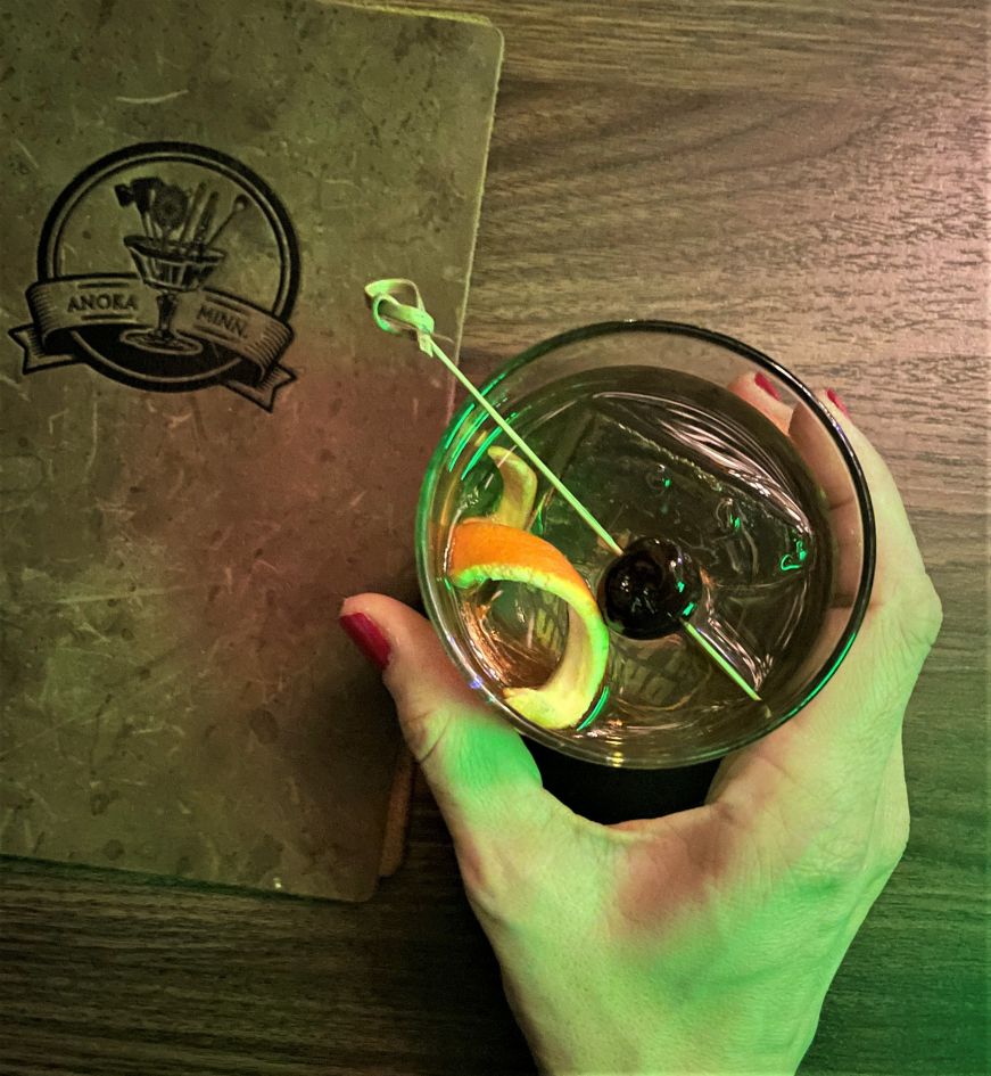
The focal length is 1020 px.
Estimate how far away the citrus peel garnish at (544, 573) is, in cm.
18.9
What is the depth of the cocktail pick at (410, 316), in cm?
19.3
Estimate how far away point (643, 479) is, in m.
0.209
